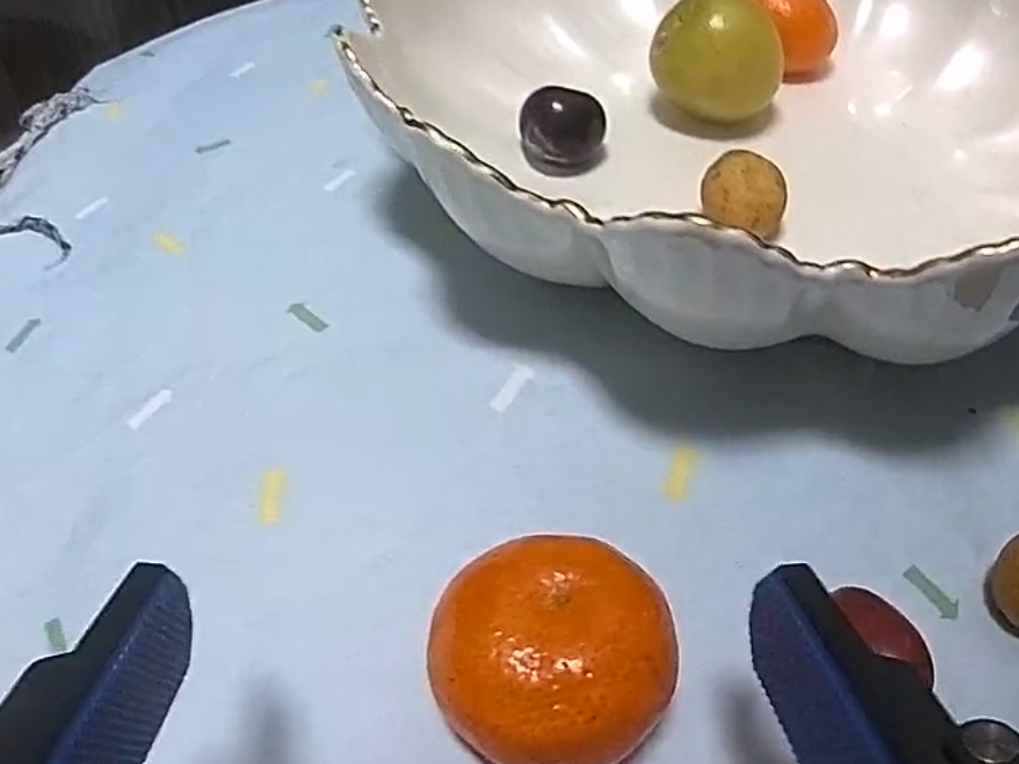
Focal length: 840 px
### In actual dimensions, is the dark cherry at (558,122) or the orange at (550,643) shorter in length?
The dark cherry

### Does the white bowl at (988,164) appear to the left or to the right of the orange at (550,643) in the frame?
Right

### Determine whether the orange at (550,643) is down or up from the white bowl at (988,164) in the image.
Down

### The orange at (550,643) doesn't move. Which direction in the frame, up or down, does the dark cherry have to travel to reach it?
Down

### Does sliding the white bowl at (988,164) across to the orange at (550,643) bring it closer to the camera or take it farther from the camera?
Closer

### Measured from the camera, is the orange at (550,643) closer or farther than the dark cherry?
Closer

